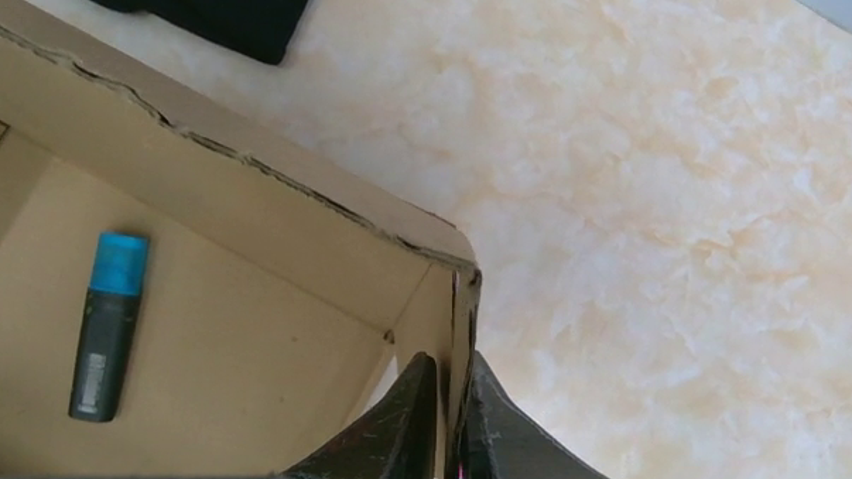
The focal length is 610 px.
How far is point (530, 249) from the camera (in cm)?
37.5
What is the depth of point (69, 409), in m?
0.334
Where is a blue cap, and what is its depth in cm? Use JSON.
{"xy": [120, 263], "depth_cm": 33.5}
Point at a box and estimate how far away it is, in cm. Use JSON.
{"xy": [24, 195], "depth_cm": 34.6}
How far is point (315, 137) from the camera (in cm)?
36.5
